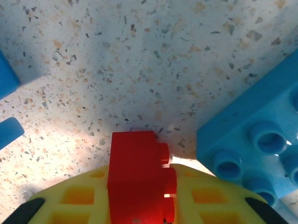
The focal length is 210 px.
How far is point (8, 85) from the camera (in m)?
0.100
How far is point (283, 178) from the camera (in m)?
0.071
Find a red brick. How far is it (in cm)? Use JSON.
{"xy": [135, 165], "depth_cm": 7.7}
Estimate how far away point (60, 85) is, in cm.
10.3
